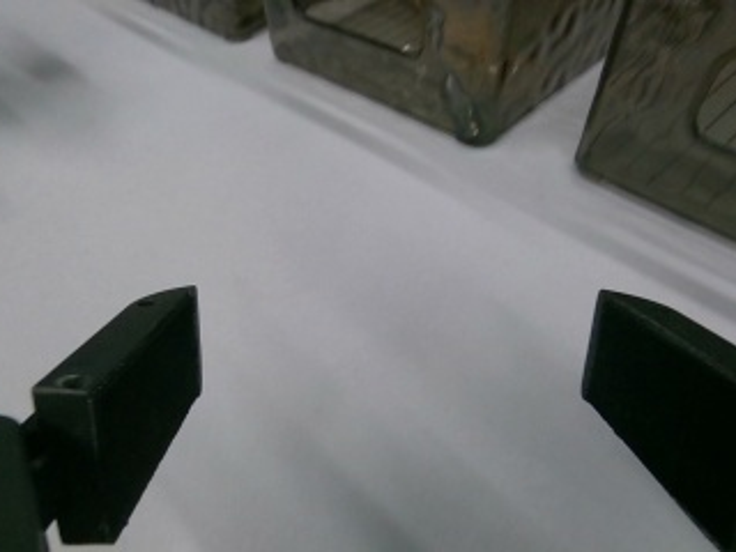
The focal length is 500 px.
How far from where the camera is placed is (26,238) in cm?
20.2

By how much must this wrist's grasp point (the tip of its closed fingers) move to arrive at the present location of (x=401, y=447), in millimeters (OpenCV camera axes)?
(6, 40, 24)

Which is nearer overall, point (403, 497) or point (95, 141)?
point (403, 497)

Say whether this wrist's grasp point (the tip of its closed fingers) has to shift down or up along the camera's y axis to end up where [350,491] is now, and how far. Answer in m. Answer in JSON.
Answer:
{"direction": "down", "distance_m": 0.050}

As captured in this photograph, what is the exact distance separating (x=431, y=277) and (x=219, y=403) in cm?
8.1

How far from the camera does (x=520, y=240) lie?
0.184 meters

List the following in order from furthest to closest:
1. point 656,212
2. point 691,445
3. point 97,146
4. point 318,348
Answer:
point 97,146
point 656,212
point 318,348
point 691,445

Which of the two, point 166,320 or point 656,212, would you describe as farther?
point 656,212

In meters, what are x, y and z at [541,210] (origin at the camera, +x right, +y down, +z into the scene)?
(0.066, -0.025, 0.193)

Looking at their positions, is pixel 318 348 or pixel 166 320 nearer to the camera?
pixel 166 320

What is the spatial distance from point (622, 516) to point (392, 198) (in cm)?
13.0

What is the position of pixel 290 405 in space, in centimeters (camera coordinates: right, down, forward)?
(-2.3, 3.8, 14.6)

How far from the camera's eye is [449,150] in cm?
22.0

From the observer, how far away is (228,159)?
227 mm

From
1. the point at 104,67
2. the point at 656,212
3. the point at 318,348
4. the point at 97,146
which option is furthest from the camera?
the point at 104,67

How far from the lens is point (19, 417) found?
0.146 m

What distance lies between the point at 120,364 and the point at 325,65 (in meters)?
0.226

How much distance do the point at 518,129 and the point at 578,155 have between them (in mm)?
35

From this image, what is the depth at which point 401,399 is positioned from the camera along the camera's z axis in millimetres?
146

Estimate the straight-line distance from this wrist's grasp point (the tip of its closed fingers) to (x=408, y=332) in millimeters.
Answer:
50

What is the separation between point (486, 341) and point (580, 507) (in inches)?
2.01

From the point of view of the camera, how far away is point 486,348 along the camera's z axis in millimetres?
155

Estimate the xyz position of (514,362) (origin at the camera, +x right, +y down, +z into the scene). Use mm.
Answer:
(43, 26, 152)

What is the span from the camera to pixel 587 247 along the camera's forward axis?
18.0 centimetres

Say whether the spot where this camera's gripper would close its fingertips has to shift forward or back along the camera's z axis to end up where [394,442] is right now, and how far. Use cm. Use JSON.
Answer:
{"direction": "forward", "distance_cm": 2.5}

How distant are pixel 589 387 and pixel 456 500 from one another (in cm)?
5.0

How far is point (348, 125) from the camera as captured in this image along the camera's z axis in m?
0.238
